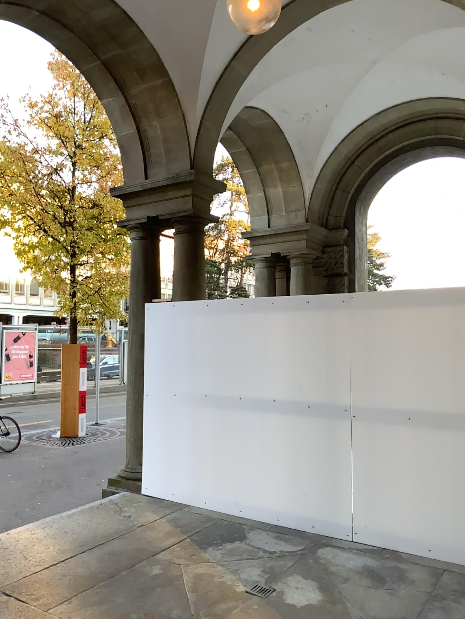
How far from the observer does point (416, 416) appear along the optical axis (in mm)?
4105

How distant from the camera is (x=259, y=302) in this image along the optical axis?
4965mm

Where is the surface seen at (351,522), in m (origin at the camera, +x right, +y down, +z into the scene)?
(1.01, 1.85, 4.32)

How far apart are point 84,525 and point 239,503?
143cm

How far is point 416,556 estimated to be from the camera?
3949 mm

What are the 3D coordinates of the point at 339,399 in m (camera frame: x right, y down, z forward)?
(0.94, 0.84, 4.48)

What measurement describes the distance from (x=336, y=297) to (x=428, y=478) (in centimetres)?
165

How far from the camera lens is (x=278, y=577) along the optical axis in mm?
3582

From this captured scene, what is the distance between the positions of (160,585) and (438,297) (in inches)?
117

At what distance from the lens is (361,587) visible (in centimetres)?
345

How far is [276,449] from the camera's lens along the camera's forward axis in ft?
15.6

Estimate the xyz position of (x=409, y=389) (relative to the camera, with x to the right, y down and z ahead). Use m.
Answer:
(1.44, 0.70, 4.16)

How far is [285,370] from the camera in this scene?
15.7ft

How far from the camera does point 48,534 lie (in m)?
4.42

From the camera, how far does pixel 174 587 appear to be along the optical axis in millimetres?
3436
